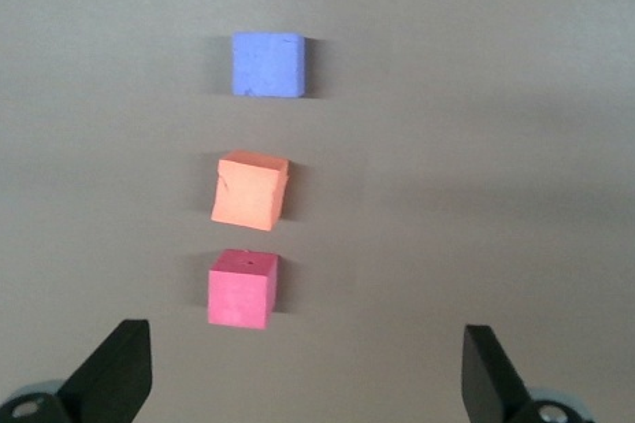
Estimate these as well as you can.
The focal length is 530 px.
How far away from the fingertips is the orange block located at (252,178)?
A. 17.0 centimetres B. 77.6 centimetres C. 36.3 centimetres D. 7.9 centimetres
C
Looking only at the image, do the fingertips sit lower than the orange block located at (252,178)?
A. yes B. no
A
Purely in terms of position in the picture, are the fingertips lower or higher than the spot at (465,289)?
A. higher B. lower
B
